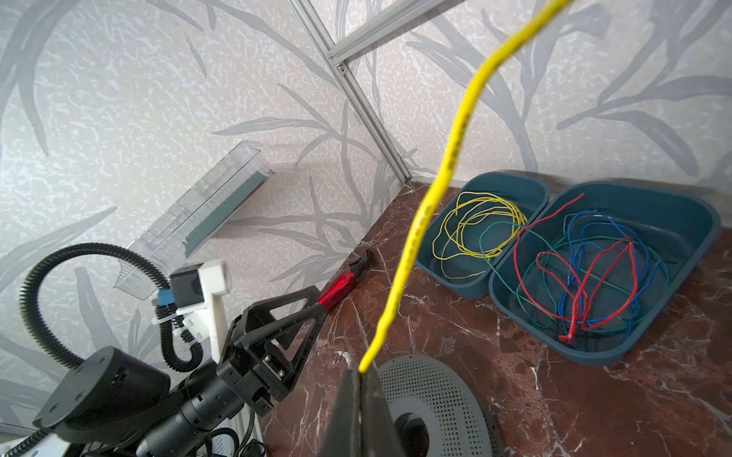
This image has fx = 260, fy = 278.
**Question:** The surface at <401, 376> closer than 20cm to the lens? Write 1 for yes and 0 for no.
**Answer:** 0

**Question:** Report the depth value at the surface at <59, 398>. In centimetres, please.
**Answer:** The surface at <59, 398> sits about 20.4cm away.

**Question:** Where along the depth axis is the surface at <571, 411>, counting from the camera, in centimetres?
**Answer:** Its depth is about 31.2cm.

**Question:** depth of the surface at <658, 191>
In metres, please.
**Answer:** It's 0.337m away.

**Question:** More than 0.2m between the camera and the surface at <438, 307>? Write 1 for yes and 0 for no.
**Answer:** 1

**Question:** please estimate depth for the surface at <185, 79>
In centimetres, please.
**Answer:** About 53.5cm from the camera.

